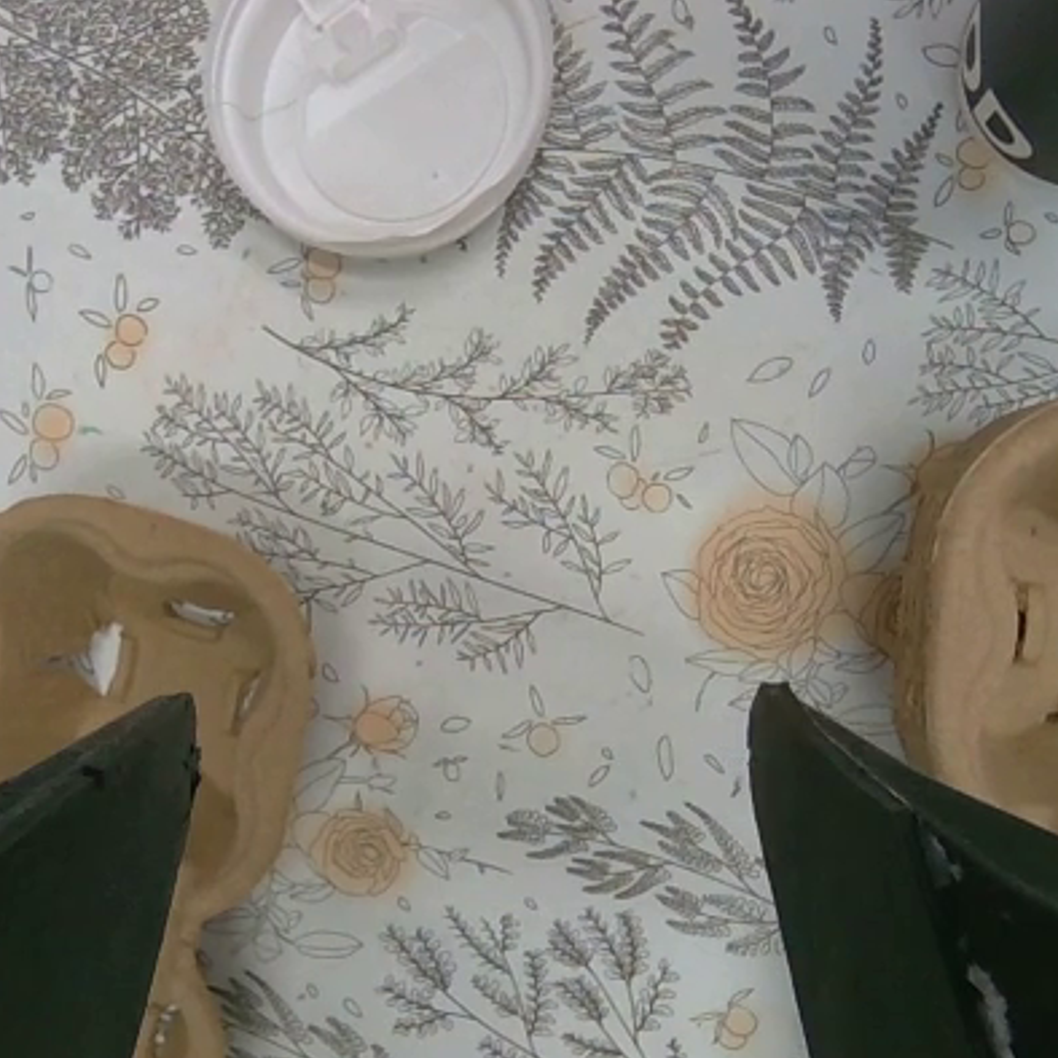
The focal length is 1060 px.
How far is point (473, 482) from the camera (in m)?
0.299
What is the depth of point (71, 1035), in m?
0.104
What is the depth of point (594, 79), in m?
0.286
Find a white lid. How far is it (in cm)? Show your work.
Pixel: (382, 55)
Edges: (208, 91), (549, 91)
Size in the image = 549 - 208 = 341 px
True size ~ 9.1 cm
Distance from the camera = focal length * true size / size in the image = 1060 * 9.1 / 341 = 28.3 cm
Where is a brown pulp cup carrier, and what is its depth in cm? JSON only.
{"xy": [84, 597], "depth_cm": 30.0}
